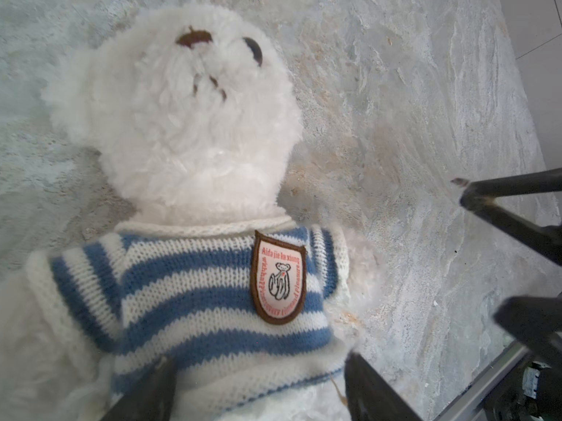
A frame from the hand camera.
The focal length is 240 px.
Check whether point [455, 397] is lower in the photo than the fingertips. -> Yes.
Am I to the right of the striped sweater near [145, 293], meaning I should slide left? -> Yes.
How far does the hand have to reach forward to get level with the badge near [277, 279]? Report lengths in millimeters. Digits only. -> 31
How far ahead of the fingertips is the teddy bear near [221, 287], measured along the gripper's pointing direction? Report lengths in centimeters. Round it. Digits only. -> 2
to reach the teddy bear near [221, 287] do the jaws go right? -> No.
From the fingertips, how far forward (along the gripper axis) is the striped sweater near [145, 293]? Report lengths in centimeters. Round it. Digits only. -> 2
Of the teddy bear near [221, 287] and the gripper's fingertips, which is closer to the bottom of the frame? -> The gripper's fingertips.
